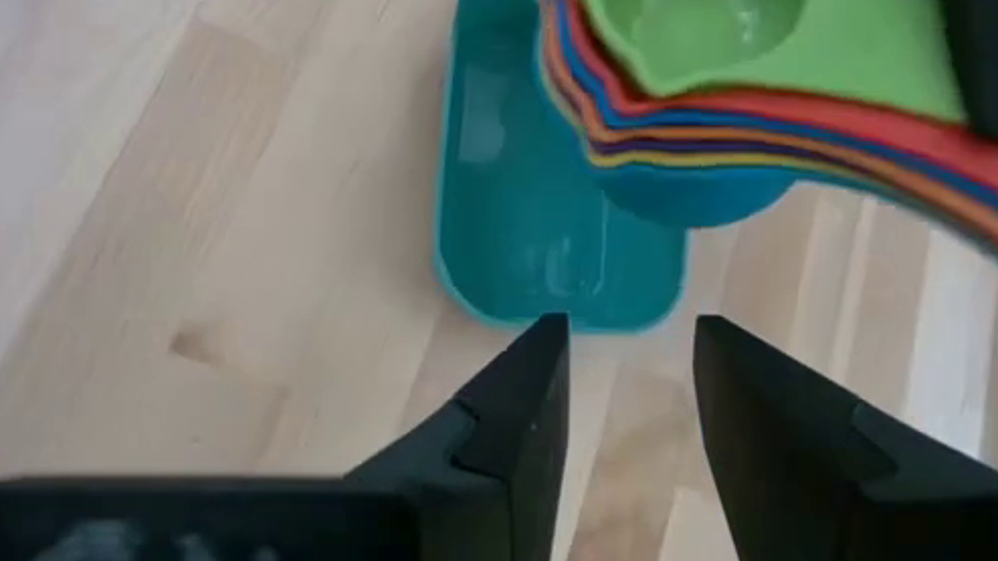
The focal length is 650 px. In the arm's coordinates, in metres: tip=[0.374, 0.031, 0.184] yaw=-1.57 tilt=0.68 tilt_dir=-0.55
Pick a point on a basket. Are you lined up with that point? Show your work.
Basket: pixel (532, 243)
Going straight down, the gripper lands at: (422, 354)
Gap right in the image ≈ 0.048 m
Gap up in the image ≈ 0.053 m
Image right, in the arm's axes = (cos(yaw), sin(yaw)) = (cos(-1.57), sin(-1.57)) = (0.001, -1.000)
Image up, in the arm's axes = (-sin(yaw), cos(yaw)) = (1.000, 0.001)
Move = gap right * image right + gap up * image up = 0.048 * (0.001, -1.000) + 0.053 * (1.000, 0.001) = (0.053, -0.048) m
Target = tip + move = (0.374, 0.031) + (0.053, -0.048) = (0.427, -0.017) m
Distance to move = sqrt(0.053^2 + (-0.048)^2) = 0.072 m
Lined up (within 0.02 m)? 0.072 >= 0.02, so no
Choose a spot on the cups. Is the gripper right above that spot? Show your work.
Cups: pixel (704, 11)
Going straight down, the gripper lands at: (422, 354)
Gap right in the image ≈ 0.034 m
Gap up in the image ≈ 0.082 m
Image right, in the arm's axes = (cos(yaw), sin(yaw)) = (cos(-1.57), sin(-1.57)) = (0.001, -1.000)
Image up, in the arm's axes = (-sin(yaw), cos(yaw)) = (1.000, 0.001)
Move = gap right * image right + gap up * image up = 0.034 * (0.001, -1.000) + 0.082 * (1.000, 0.001) = (0.082, -0.034) m
Target = tip + move = (0.374, 0.031) + (0.082, -0.034) = (0.456, -0.003) m
Distance to move = sqrt(0.082^2 + (-0.034)^2) = 0.089 m
Lined up (within 0.02 m)? 0.089 >= 0.02, so no
